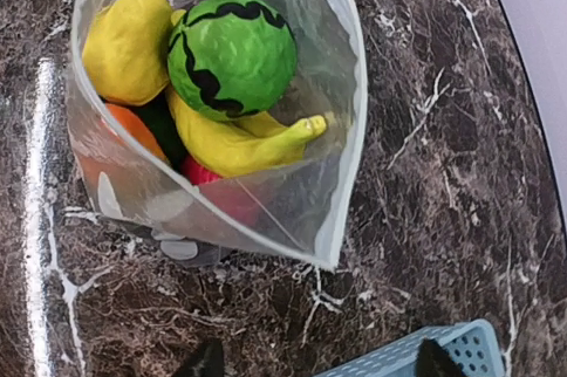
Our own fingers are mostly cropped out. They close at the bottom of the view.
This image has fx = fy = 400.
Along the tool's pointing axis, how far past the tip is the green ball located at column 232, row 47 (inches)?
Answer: 5.8
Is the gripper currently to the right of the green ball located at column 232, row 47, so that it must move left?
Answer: yes
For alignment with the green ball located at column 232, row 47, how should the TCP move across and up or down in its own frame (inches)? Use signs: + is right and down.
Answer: -1.9, -2.0
